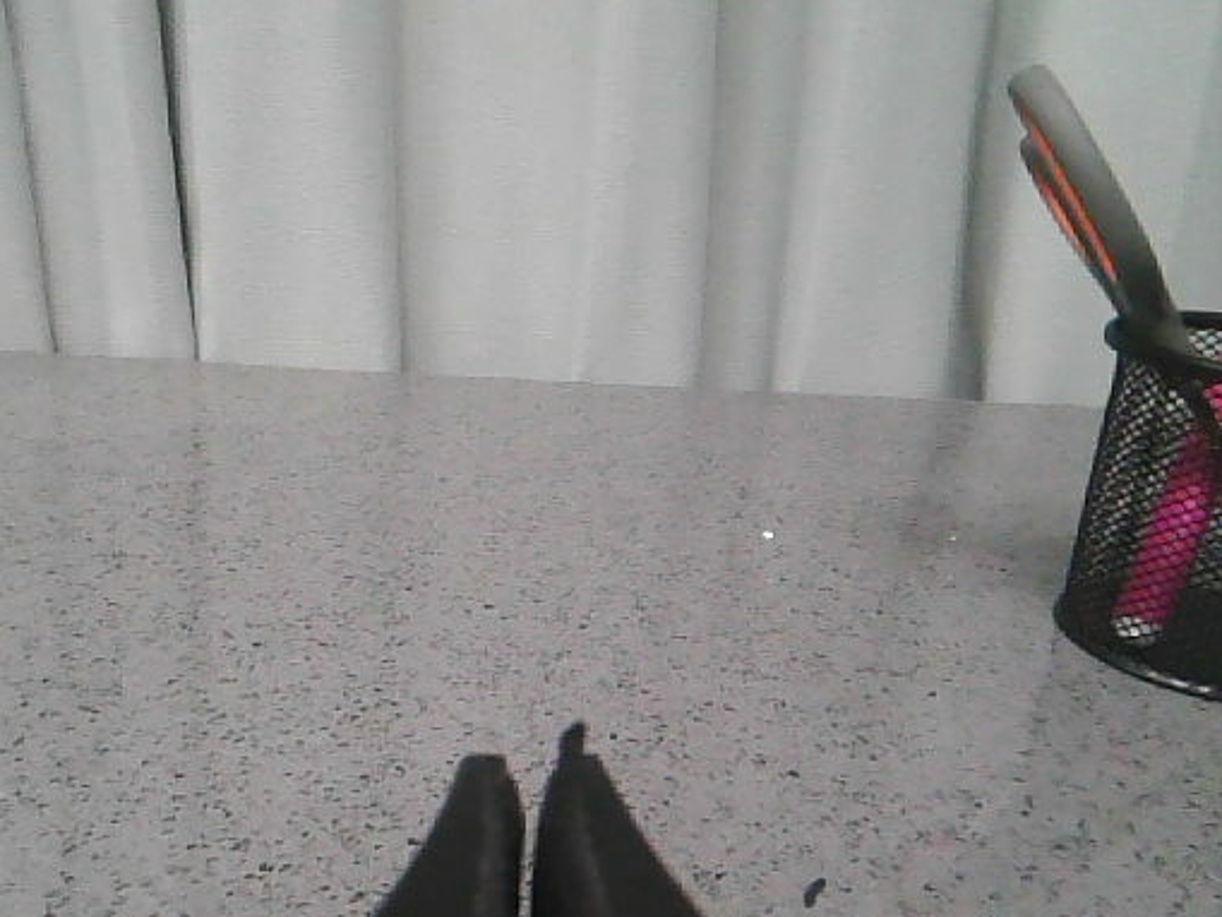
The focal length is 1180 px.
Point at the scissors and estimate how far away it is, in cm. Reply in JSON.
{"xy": [1064, 159], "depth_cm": 32.4}
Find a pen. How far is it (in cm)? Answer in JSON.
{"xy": [1170, 543], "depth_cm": 34.0}
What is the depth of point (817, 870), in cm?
26.1
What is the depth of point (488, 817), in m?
0.096
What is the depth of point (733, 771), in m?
0.294
